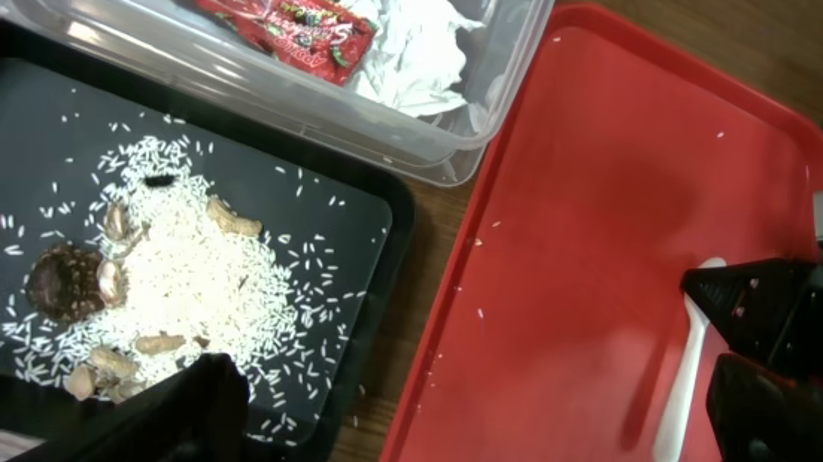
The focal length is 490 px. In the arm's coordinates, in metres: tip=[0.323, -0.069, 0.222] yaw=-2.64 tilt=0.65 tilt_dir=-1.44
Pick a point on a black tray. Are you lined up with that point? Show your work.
Black tray: pixel (57, 82)
Spot straight below the gripper: (381, 308)
Error right in the image: about -0.192 m
Error up in the image: about 0.129 m
Image right, in the arm's axes = (cos(yaw), sin(yaw)) = (cos(-2.64), sin(-2.64)) = (-0.877, -0.481)
Image up, in the arm's axes = (-sin(yaw), cos(yaw)) = (0.481, -0.877)
Move = error right * image right + error up * image up = -0.192 * (-0.877, -0.481) + 0.129 * (0.481, -0.877) = (0.230, -0.021) m
New position = tip + move = (0.323, -0.069) + (0.230, -0.021) = (0.553, -0.090) m
Length of the move = sqrt(0.230^2 + (-0.021)^2) = 0.231 m
Lined up (within 0.02 m)? 0.231 >= 0.02, so no
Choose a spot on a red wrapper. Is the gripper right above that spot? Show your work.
Red wrapper: pixel (289, 21)
Spot straight below the gripper: (381, 308)
Error right in the image: about -0.065 m
Error up in the image: about 0.176 m
Image right, in the arm's axes = (cos(yaw), sin(yaw)) = (cos(-2.64), sin(-2.64)) = (-0.877, -0.481)
Image up, in the arm's axes = (-sin(yaw), cos(yaw)) = (0.481, -0.877)
Move = error right * image right + error up * image up = -0.065 * (-0.877, -0.481) + 0.176 * (0.481, -0.877) = (0.142, -0.123) m
New position = tip + move = (0.323, -0.069) + (0.142, -0.123) = (0.465, -0.192) m
Length of the move = sqrt(0.142^2 + (-0.123)^2) = 0.188 m
Lined up (within 0.02 m)? 0.188 >= 0.02, so no
